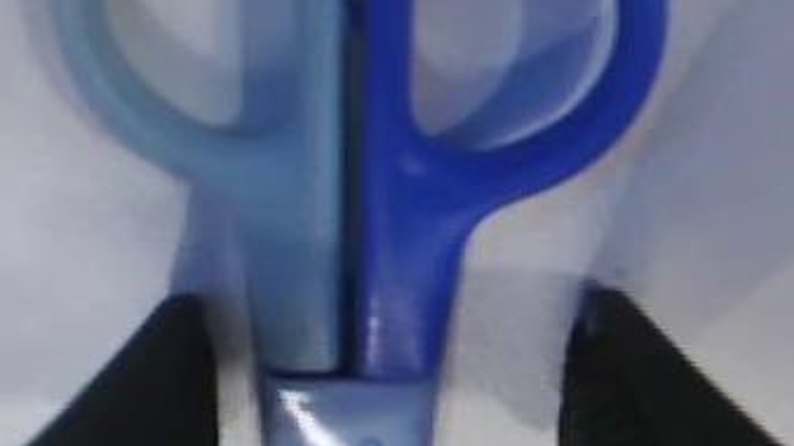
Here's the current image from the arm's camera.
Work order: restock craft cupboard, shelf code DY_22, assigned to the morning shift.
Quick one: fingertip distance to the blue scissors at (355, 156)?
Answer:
2.5 cm.
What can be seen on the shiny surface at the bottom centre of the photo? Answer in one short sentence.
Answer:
It has a bright white streak of reflected light.
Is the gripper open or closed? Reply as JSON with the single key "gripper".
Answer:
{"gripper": "open"}
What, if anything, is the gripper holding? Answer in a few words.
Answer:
Nothing
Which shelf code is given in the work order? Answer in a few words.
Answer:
DY_22
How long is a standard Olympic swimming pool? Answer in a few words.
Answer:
50 metres
